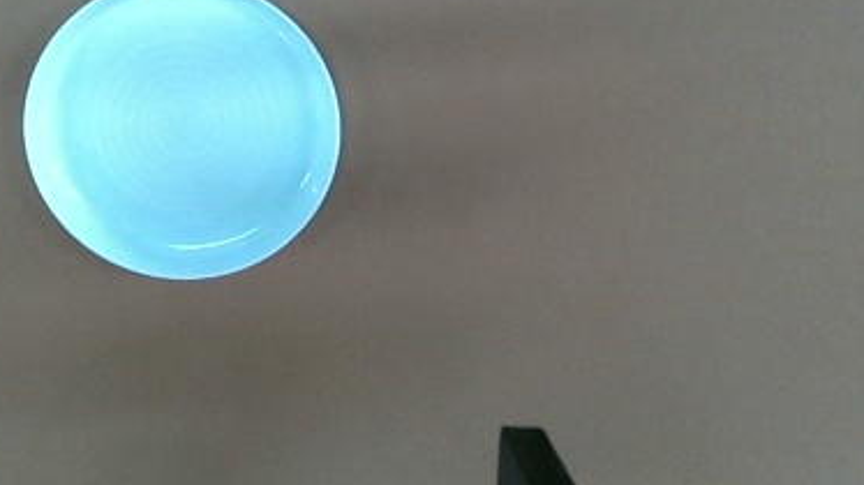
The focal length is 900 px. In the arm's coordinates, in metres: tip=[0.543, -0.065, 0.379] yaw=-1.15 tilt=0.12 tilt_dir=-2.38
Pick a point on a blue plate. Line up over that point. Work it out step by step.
Blue plate: pixel (183, 105)
Where the gripper would land: (253, 79)
Gap right in the image ≈ -0.042 m
Gap up in the image ≈ -0.015 m
Image right, in the arm's axes = (cos(yaw), sin(yaw)) = (cos(-1.15), sin(-1.15)) = (0.408, -0.913)
Image up, in the arm's axes = (-sin(yaw), cos(yaw)) = (0.913, 0.408)
Move = gap right × image right + gap up × image up = -0.042 × (0.408, -0.913) + (-0.015) × (0.913, 0.408) = (-0.031, 0.032) m
Target = tip + move = (0.543, -0.065) + (-0.031, 0.032) = (0.512, -0.033) m
Distance to move = √((-0.031)² + 0.032²) = 0.045 m
Lined up to begin with (within 0.02 m)? 0.045 ≥ 0.02, so no
